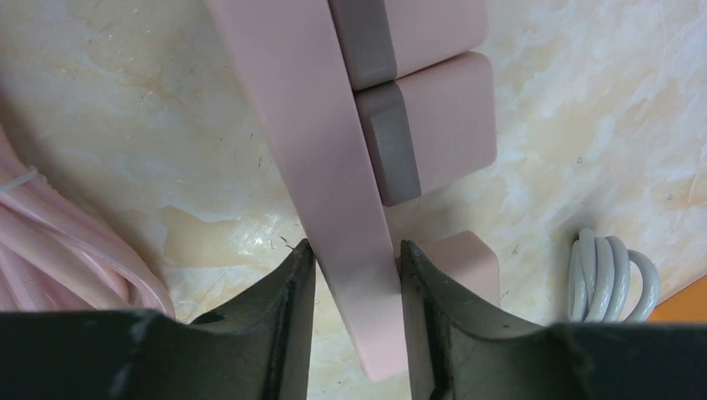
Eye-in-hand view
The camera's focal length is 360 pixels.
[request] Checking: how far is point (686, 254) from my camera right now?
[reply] 28.4 centimeters
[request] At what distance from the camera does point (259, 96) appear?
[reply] 9.7 centimeters
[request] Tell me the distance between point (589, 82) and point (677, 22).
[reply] 5.2 centimeters
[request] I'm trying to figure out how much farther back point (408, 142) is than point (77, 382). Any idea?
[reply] 8.6 centimeters
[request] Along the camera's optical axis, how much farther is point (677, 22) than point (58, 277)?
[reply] 5.6 centimeters
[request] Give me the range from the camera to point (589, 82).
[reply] 17.7 centimeters
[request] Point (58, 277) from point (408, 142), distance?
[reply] 12.6 centimeters
